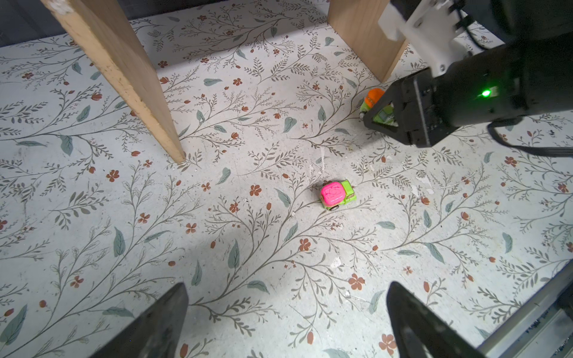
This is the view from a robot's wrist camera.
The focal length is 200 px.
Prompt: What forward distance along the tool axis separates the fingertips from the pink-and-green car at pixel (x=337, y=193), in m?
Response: 0.156

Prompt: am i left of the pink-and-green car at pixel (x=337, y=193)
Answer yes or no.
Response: yes

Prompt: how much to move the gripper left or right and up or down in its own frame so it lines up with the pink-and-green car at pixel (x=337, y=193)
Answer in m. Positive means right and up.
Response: 0.067, -0.041

